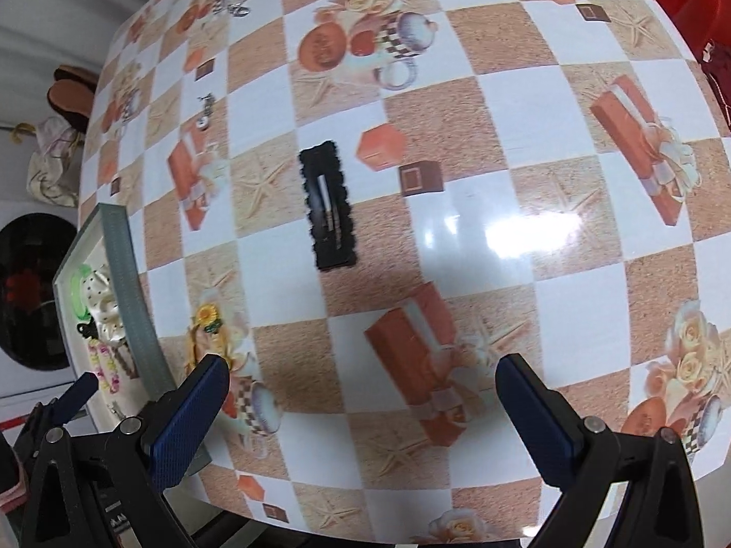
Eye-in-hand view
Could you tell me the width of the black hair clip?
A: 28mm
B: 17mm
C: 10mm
A
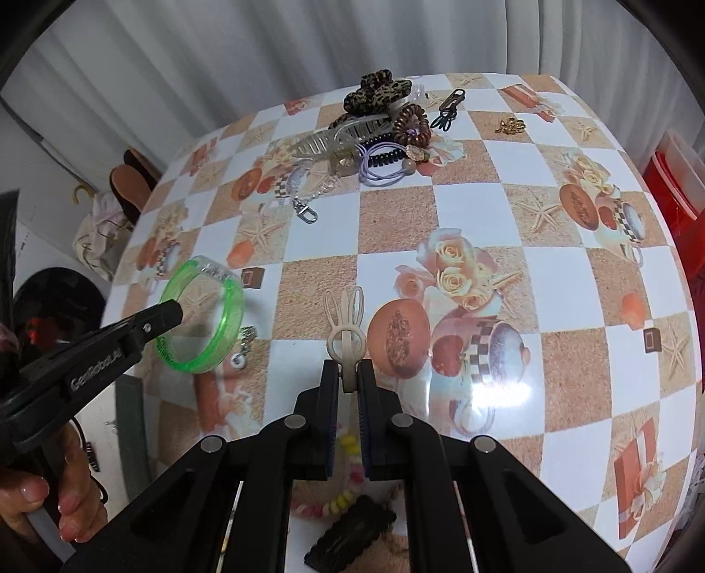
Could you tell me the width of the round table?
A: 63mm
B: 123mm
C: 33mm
A
